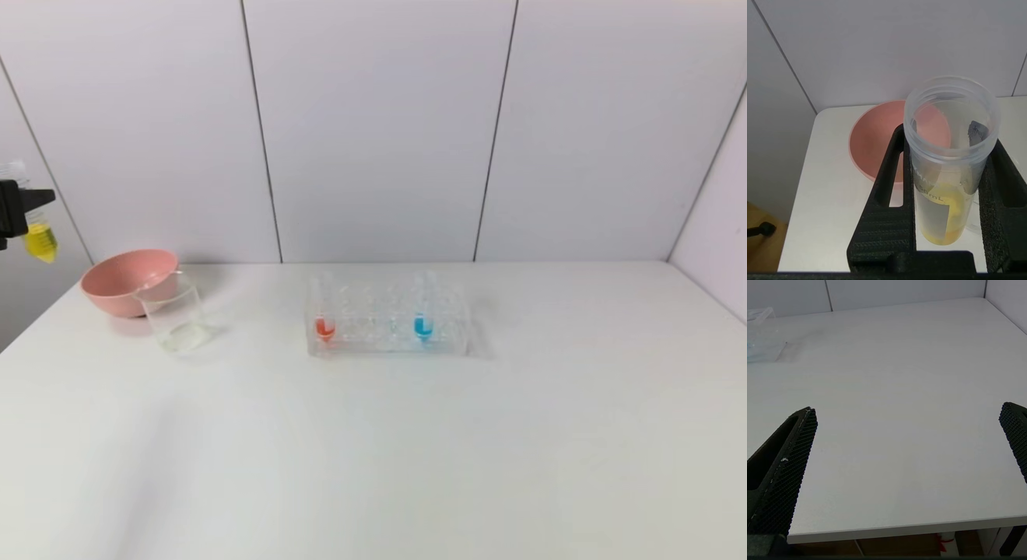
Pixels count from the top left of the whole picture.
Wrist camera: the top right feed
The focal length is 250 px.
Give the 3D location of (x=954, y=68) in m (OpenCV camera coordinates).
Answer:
(0.118, -0.126, 0.425)

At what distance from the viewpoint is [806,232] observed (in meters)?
0.394

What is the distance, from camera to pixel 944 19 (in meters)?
0.351

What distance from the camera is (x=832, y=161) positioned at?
1.499ft

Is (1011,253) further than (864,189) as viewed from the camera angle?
No

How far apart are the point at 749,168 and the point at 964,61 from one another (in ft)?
2.088

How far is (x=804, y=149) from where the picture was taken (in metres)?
0.657

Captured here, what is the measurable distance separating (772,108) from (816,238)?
0.277 m

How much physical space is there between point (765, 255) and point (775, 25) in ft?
3.429

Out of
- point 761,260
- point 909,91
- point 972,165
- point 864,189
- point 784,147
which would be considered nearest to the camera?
point 972,165

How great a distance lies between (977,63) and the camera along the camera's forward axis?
0.413 m

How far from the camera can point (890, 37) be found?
0.382 m

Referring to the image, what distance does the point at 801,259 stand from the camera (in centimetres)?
37.3

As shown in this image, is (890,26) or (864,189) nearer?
(890,26)

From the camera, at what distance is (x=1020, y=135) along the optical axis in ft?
1.384

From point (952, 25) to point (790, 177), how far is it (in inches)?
24.96

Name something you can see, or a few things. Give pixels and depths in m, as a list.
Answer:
- tube [947,171]: 0.093 m

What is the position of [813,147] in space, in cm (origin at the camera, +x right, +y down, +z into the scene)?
(-13.1, 1.4, 47.9)
